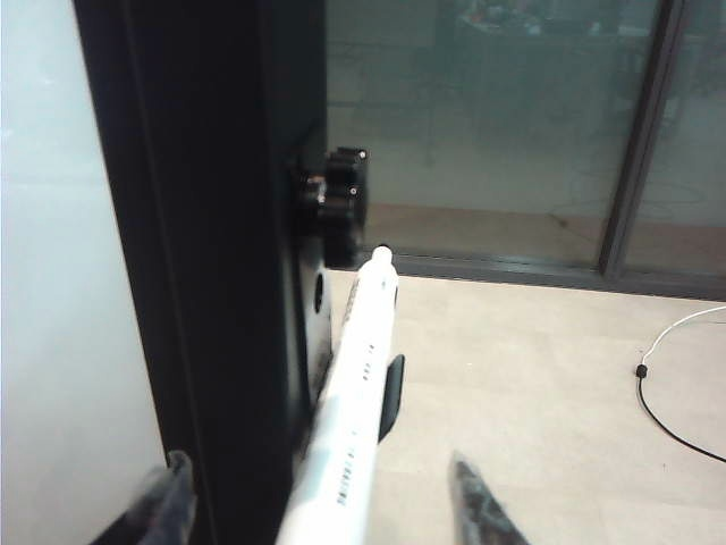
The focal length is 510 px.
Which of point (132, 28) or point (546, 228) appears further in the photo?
point (546, 228)

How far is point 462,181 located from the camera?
1.852m

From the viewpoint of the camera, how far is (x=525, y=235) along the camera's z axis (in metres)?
1.927

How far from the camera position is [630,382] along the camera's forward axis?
1487 millimetres

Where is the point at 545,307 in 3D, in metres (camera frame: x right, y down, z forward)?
(0.628, 0.129, 1.849)

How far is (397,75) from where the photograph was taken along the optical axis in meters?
1.704

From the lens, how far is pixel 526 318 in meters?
1.775

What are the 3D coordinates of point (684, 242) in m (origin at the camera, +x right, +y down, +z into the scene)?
(1.127, -0.102, 1.855)

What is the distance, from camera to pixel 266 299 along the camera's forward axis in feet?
0.284

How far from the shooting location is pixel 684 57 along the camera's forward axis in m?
1.569

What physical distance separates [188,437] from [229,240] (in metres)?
0.048

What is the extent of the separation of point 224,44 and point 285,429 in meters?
0.067

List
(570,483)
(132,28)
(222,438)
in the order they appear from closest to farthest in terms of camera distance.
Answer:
1. (132,28)
2. (222,438)
3. (570,483)

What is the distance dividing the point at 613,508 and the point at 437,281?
1037 millimetres

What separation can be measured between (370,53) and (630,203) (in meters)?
1.020

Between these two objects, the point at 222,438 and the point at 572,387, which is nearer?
the point at 222,438

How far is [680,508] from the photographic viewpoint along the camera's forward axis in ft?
3.622

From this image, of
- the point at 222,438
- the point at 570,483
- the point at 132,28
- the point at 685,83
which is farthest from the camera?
the point at 685,83

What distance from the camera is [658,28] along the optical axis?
154.7 cm

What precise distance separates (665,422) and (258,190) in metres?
1.539

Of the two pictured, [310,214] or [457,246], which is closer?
[310,214]

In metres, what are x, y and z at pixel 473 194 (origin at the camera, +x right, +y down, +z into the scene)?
(0.378, -0.277, 1.873)

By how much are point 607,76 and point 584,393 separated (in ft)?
3.228
